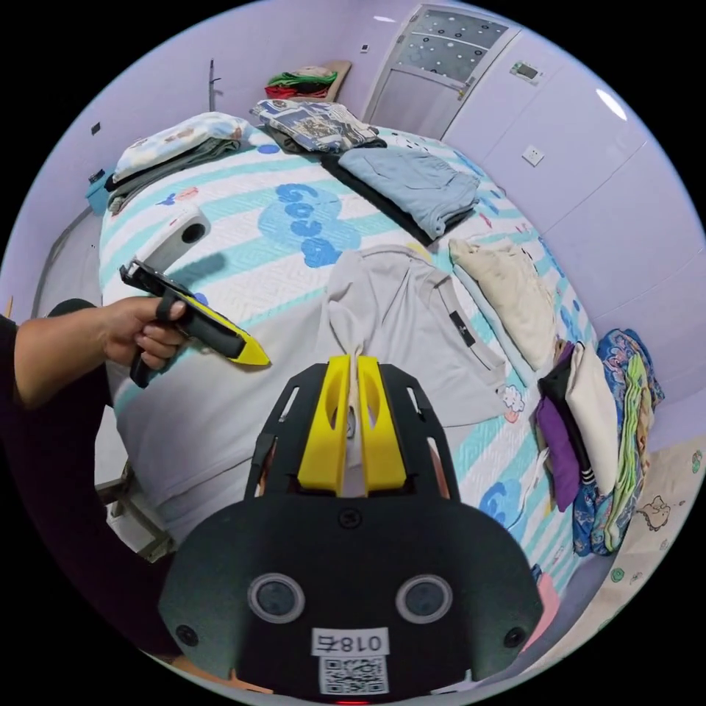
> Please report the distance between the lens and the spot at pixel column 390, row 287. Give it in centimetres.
Close to 31.4 cm.
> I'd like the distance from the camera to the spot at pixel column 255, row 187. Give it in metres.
The camera is 0.310 m from the spot at pixel column 255, row 187.
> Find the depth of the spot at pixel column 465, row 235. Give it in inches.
17.5 in, roughly.
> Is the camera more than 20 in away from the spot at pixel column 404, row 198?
Nope.
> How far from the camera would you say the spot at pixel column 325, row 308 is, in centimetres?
Its depth is about 26.3 cm.
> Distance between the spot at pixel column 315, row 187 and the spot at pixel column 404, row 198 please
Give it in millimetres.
About 191 mm, straight-line.
